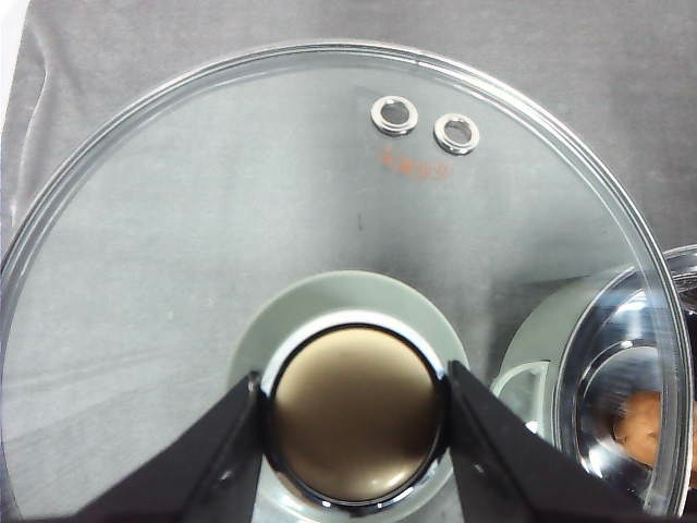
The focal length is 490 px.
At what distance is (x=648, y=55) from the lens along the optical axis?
0.52m

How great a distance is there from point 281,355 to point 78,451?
1.293ft

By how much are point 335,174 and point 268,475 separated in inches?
15.04

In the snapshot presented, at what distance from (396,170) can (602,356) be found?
0.25 m

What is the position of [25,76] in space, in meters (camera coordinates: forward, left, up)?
(0.510, 0.347, 0.190)

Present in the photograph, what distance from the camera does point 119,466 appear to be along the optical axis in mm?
410

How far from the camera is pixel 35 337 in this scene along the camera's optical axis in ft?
1.44

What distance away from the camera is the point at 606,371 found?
329 millimetres

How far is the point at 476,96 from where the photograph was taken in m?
0.17

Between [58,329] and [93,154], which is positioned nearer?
[93,154]

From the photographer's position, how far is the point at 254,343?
0.13m

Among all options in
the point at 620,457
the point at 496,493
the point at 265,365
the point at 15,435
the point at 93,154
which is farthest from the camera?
the point at 15,435

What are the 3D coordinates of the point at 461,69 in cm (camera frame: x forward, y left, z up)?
(16.8, -3.3, 6.5)

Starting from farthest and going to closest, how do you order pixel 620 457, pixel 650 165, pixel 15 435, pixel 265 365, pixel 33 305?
pixel 650 165, pixel 33 305, pixel 15 435, pixel 620 457, pixel 265 365

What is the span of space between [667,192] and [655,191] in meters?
0.01

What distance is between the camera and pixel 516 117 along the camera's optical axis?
17.5 centimetres

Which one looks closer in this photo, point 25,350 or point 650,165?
point 25,350

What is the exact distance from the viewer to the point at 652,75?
51.7 cm

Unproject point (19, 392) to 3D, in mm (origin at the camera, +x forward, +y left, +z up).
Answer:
(423, 293, -113)

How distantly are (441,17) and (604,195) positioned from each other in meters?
0.43

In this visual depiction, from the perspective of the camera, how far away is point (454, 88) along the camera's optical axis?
171 millimetres

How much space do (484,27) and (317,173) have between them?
0.24 m

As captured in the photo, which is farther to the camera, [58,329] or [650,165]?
[650,165]
